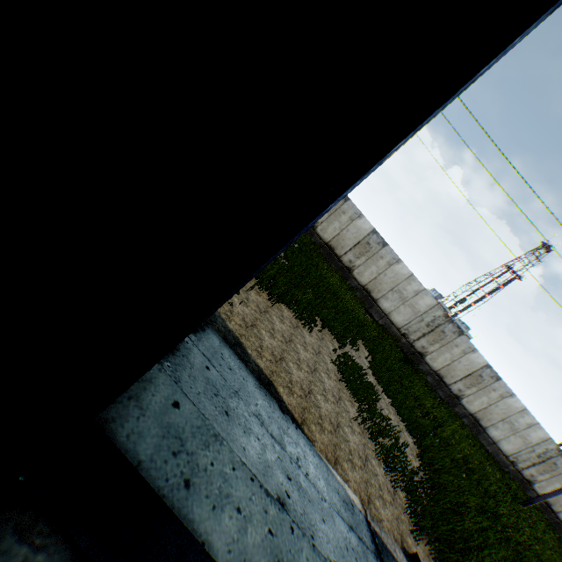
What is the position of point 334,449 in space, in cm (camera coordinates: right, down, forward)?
(108, 341, 570)

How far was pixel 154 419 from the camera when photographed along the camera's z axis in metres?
2.57

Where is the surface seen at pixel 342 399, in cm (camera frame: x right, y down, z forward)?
(165, 316, 751)

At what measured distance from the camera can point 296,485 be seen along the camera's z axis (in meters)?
3.62

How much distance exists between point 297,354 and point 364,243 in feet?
40.7

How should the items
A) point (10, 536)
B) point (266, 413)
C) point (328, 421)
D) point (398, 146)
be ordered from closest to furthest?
point (398, 146)
point (10, 536)
point (266, 413)
point (328, 421)

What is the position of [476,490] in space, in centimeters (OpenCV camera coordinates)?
(762, 816, 1095)

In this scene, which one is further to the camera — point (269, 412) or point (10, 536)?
point (269, 412)

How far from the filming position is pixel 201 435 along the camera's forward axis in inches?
112

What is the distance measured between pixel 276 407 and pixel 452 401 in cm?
1856

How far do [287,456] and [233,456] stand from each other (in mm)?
1373

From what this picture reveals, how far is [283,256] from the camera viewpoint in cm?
1138

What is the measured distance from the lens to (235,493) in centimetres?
271

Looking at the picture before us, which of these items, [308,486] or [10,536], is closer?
[10,536]

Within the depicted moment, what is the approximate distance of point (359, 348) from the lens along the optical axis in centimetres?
1194

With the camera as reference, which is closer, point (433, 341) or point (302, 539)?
point (302, 539)

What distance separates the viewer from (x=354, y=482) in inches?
216

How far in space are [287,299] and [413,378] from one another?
10.5 m

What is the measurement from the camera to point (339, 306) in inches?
485

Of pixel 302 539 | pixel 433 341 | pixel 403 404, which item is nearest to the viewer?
pixel 302 539

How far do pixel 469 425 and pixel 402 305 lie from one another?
9294 millimetres

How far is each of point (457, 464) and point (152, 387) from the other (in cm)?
1344

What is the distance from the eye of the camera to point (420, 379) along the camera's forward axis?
16.1m
